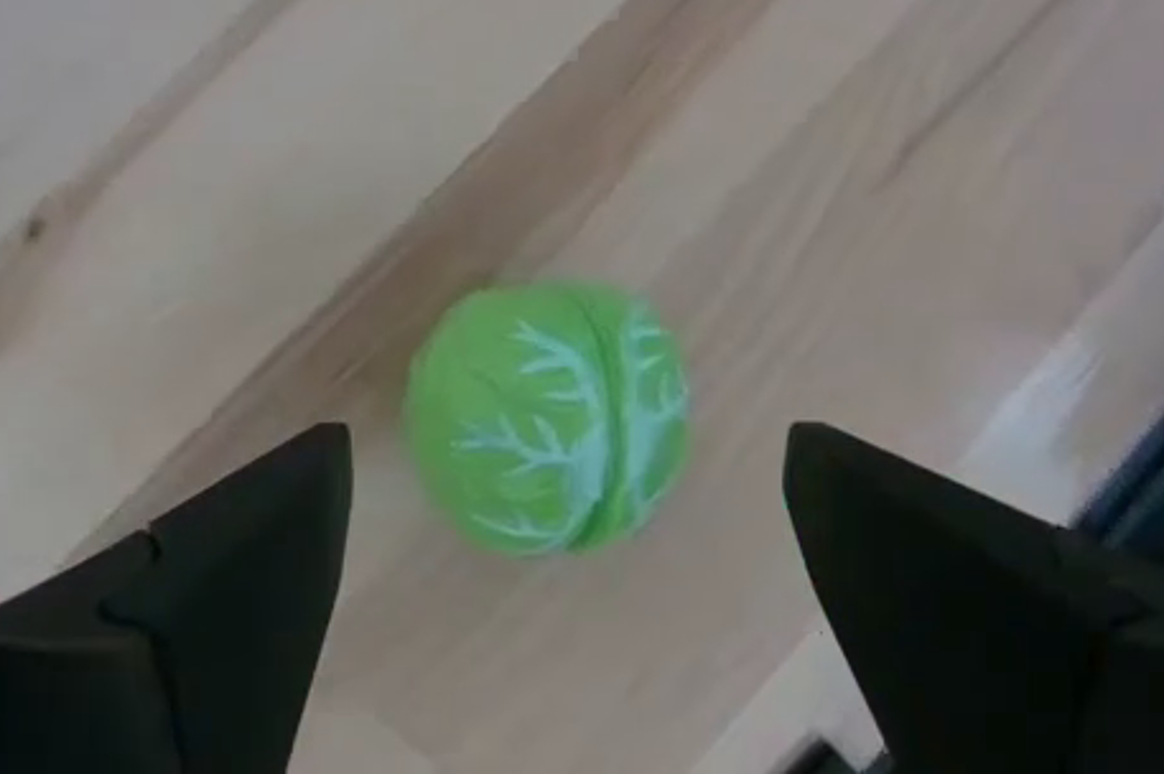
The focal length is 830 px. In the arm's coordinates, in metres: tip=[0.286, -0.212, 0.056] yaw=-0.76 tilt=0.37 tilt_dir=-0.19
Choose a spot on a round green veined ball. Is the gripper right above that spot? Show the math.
Round green veined ball: pixel (543, 388)
Where the gripper would land: (521, 422)
Error right in the image: about 0.004 m
Error up in the image: about 0.006 m
Image right, in the arm's axes = (cos(yaw), sin(yaw)) = (cos(-0.76), sin(-0.76)) = (0.725, -0.689)
Image up, in the arm's axes = (-sin(yaw), cos(yaw)) = (0.689, 0.725)
Move = error right * image right + error up * image up = 0.004 * (0.725, -0.689) + 0.006 * (0.689, 0.725) = (0.007, 0.002) m
Goal = tip + move = (0.286, -0.212) + (0.007, 0.002) = (0.293, -0.210) m
Length of the move = sqrt(0.007^2 + 0.002^2) = 0.007 m
Lined up (within 0.02 m)? 0.007 < 0.02, so yes
